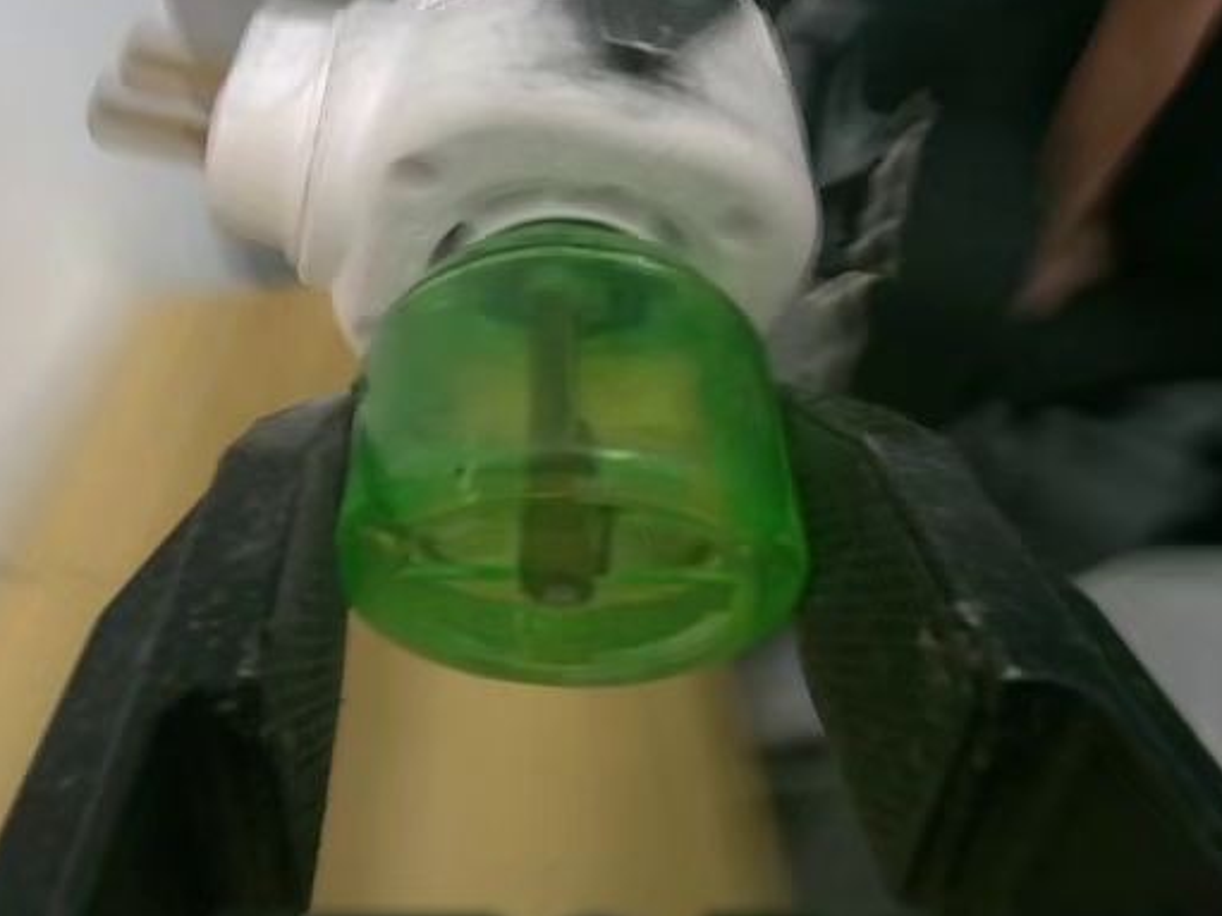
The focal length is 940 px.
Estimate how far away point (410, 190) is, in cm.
9.7
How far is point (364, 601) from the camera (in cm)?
8.6
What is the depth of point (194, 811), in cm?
6.1
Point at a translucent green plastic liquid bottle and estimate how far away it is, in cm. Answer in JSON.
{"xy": [567, 508], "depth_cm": 7.5}
